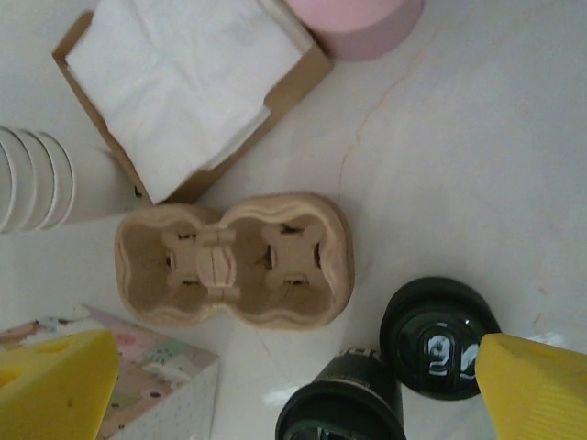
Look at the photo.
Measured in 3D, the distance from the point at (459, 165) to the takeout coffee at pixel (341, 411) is 8.2 in.
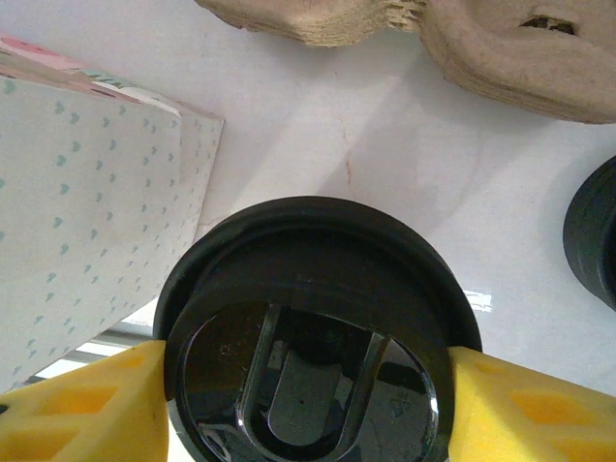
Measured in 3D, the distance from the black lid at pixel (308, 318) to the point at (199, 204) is 6.4 in.
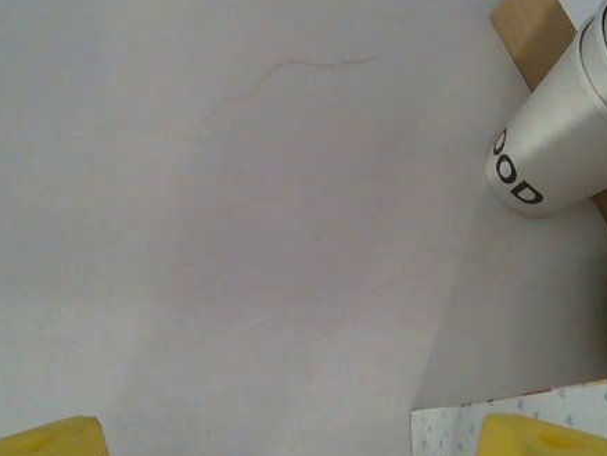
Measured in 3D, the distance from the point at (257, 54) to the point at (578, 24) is 8.6 in.
